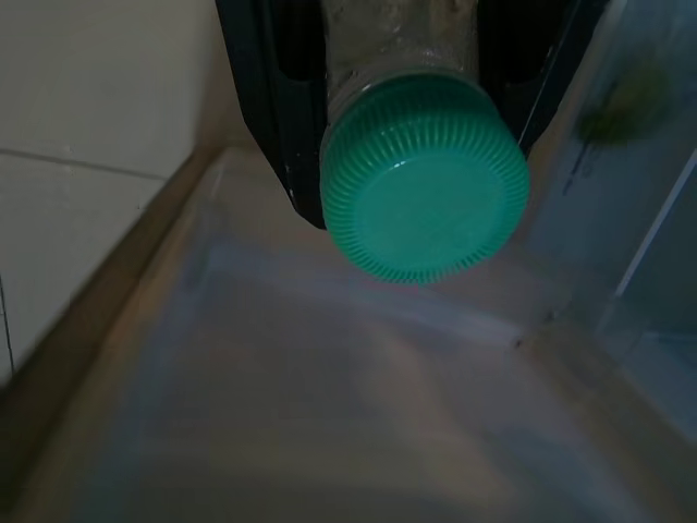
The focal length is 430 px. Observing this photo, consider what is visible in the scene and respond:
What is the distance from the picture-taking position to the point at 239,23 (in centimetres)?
6.0

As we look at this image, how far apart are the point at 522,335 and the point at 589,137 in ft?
1.063

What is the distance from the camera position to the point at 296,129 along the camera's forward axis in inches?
2.82

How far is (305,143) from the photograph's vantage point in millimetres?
74

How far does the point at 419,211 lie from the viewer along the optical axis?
66 mm

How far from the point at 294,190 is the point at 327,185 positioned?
1.6 cm

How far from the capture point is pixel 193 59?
0.589 m

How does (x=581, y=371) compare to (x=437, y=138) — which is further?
(x=581, y=371)

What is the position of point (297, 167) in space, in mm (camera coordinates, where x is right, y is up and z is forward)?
(-9, 18, 77)

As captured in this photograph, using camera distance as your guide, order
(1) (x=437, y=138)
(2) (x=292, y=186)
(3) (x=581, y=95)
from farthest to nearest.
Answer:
(3) (x=581, y=95) → (2) (x=292, y=186) → (1) (x=437, y=138)

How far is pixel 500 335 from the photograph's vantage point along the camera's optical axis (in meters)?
0.480

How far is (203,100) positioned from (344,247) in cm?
62.8

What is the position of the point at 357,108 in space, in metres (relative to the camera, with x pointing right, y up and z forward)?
(0.001, 0.024, 0.063)

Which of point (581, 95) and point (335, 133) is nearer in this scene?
point (335, 133)

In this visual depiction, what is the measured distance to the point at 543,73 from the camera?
2.69 inches

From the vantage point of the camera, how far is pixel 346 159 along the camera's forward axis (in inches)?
2.44

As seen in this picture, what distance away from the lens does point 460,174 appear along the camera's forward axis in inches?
2.45

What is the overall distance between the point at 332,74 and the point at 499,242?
39 mm

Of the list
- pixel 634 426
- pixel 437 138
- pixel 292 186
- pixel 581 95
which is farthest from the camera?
pixel 581 95

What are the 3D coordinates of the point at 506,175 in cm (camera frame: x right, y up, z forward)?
(2.3, 1.4, 6.3)

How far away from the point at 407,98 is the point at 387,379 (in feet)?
1.050

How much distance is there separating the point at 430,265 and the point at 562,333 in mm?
458

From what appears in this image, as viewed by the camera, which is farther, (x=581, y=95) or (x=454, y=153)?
(x=581, y=95)
